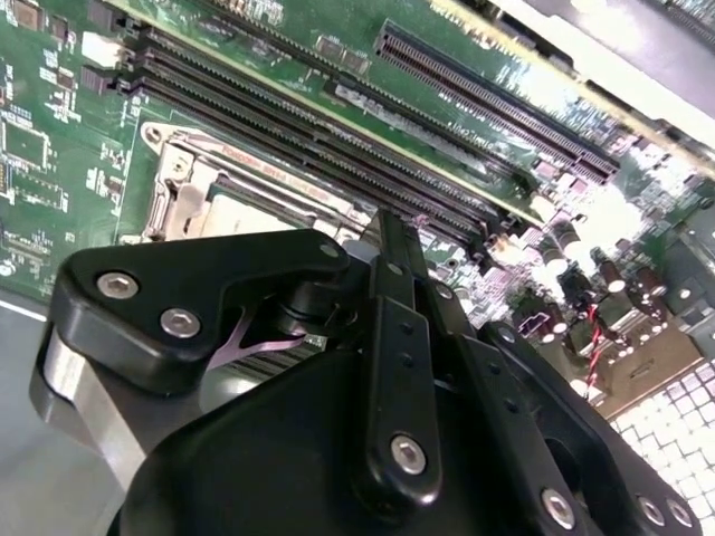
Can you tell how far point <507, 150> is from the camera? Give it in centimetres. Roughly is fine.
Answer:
15 centimetres
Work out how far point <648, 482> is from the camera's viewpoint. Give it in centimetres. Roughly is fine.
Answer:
9 centimetres
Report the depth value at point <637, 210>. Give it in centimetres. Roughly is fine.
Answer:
16 centimetres
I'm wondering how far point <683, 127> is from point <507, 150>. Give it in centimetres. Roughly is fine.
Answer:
8 centimetres
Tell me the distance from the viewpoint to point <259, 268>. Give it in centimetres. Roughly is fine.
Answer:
9 centimetres
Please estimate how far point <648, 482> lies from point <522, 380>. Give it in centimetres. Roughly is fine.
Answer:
3 centimetres
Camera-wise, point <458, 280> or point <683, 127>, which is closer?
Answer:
point <683, 127>
